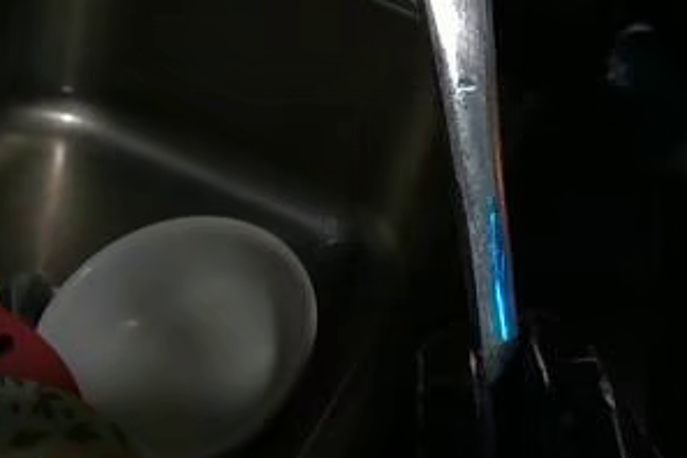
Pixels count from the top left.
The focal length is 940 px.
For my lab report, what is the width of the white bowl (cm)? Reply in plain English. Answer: Width-wise, the white bowl comes in at 13.3cm.
